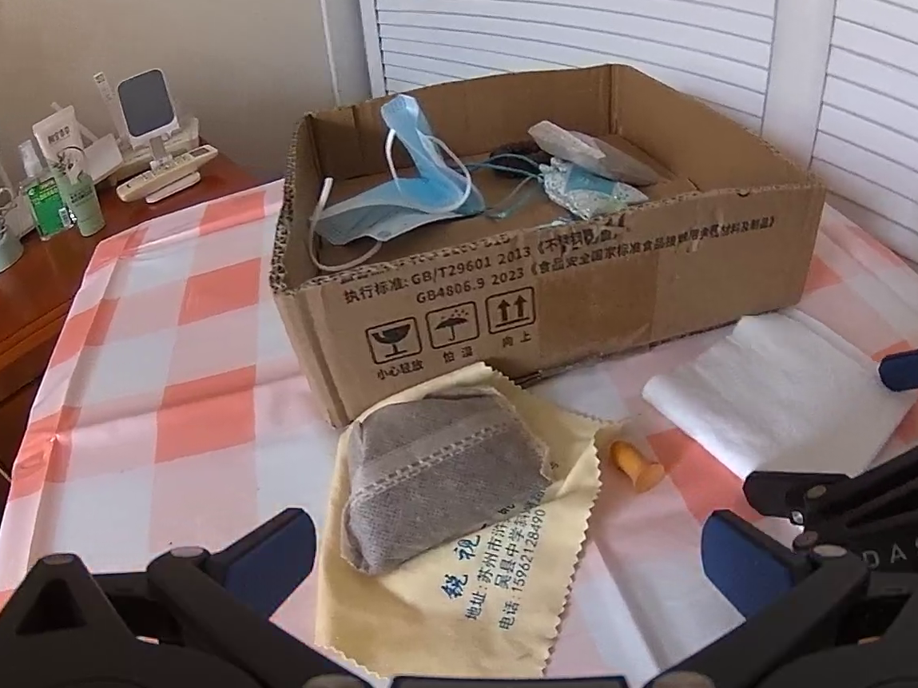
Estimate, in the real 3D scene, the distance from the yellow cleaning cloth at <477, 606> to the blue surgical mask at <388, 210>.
23.2 cm
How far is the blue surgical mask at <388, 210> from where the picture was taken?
33.5 cm
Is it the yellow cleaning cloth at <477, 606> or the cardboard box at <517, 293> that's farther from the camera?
The cardboard box
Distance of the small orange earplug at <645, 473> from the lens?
22.9 cm
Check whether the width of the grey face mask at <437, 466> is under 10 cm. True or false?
True
